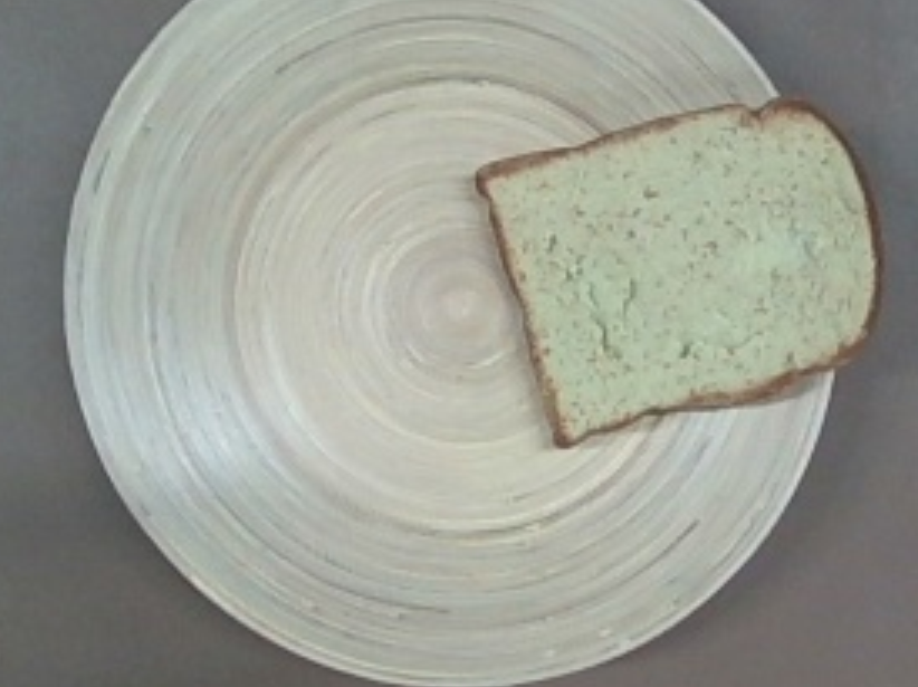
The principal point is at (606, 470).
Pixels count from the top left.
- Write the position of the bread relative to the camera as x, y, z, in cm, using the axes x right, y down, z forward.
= [3.0, -7.6, 49.6]
